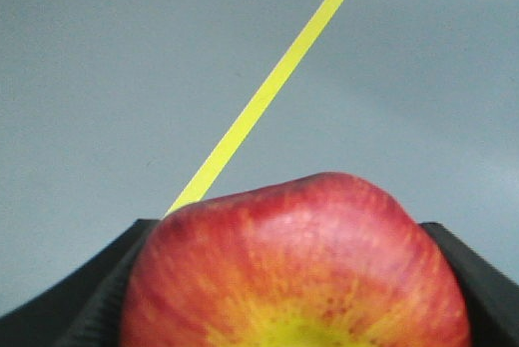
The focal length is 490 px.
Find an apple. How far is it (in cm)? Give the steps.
Location: (304, 283)
Edge pixels: (129, 281), (455, 281)
Size in pixels = 455 - 129 = 326 px
Physical size ~ 6.0 cm
Depth = focal length * physical size / size in pixels = 490 * 6.0 / 326 = 9.0 cm
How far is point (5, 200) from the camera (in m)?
1.334
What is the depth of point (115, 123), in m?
1.430
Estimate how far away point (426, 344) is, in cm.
8.5
